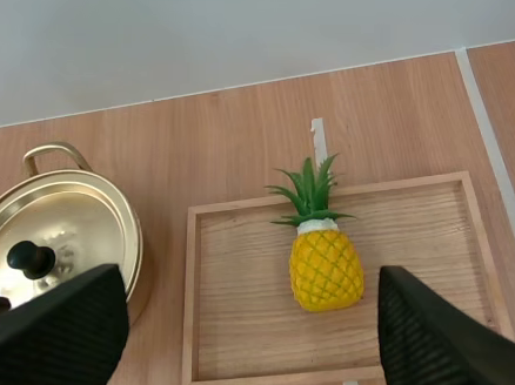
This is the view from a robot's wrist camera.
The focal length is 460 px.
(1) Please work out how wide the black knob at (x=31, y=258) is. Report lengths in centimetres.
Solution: about 3.4 cm
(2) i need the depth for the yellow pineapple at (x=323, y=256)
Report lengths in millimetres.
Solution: about 347 mm
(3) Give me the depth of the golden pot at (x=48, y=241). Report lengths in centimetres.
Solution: about 37.9 cm
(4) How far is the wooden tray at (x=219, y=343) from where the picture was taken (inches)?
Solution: about 15.2 in
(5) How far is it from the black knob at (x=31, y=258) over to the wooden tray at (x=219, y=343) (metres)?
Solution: about 0.164 m
